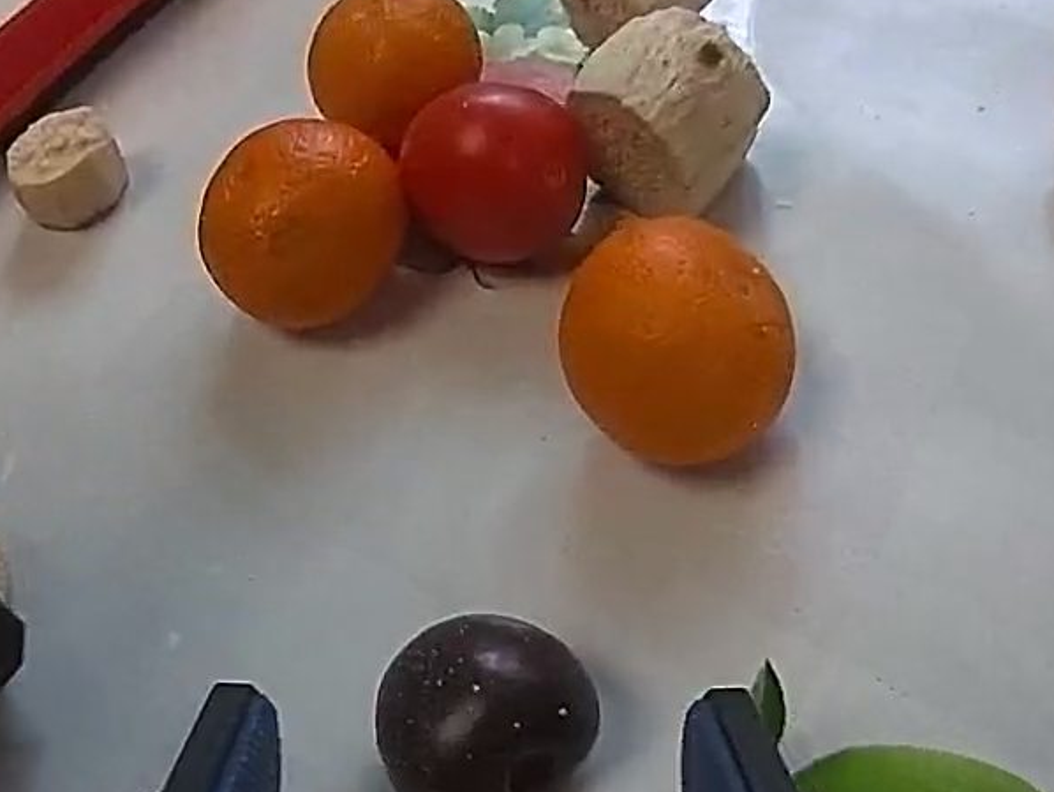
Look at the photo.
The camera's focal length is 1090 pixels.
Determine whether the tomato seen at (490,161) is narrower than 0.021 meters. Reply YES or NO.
NO
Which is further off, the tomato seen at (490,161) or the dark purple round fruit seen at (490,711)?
the tomato
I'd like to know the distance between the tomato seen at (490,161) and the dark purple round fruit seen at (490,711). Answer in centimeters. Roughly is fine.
approximately 9 centimeters
